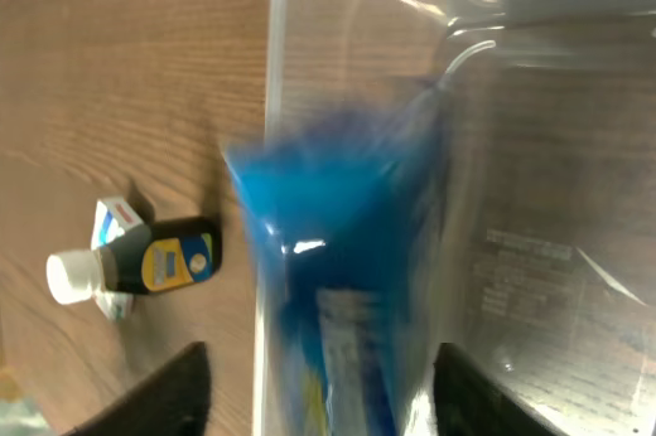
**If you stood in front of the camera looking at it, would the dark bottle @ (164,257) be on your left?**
No

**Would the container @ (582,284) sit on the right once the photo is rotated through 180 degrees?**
No

